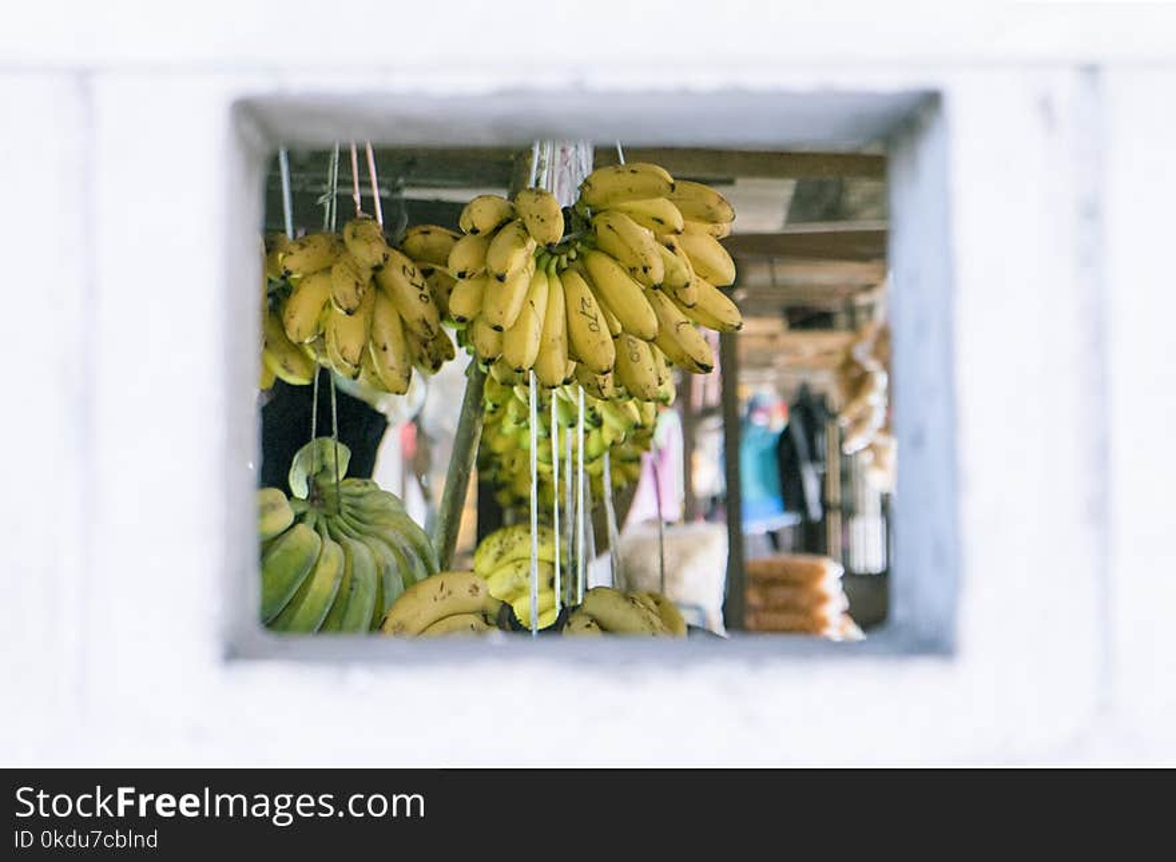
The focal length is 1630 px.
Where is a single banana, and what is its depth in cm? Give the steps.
Pixel: (553, 338)
Edge pixels: (551, 386), (556, 277)
Size in the image = √((556 - 551)² + (386 - 277)²) = 109 px
True size ≈ 12.2 cm
Depth = focal length · true size / size in the image = 1630 · 12.2 / 109 = 182.4 cm
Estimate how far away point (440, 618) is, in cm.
171.6
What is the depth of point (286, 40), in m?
1.271
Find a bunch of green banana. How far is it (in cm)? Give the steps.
Pixel: (334, 548)
Edge pixels: (320, 439), (346, 632)
Size in the image = √((346 - 320)² + (632 - 439)²) = 195 px
True size ≈ 22.7 cm
Depth = focal length · true size / size in the image = 1630 · 22.7 / 195 = 189.7 cm
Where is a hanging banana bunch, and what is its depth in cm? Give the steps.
Pixel: (594, 279)
Edge pixels: (449, 288), (732, 269)
Size in the image = √((732 - 449)² + (288 - 269)²) = 284 px
True size ≈ 31.5 cm
Depth = focal length · true size / size in the image = 1630 · 31.5 / 284 = 180.8 cm
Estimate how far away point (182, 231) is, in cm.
126.3
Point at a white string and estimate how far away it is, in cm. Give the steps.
Pixel: (535, 504)
Edge pixels: (532, 370), (535, 635)
Size in the image = √((535 - 532)² + (635 - 370)²) = 265 px
True size ≈ 27.2 cm
Depth = focal length · true size / size in the image = 1630 · 27.2 / 265 = 167.3 cm
